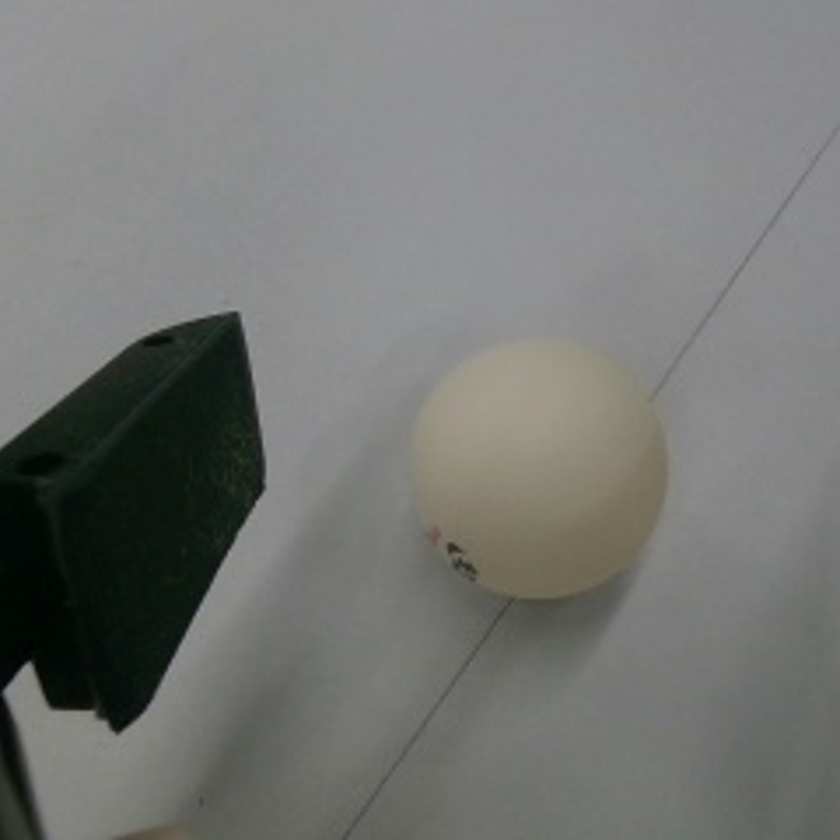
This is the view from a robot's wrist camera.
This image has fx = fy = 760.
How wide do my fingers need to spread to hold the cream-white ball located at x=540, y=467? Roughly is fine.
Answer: Roughly 0.04 m.
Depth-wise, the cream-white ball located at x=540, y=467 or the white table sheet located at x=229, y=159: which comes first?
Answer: The cream-white ball sits closer.
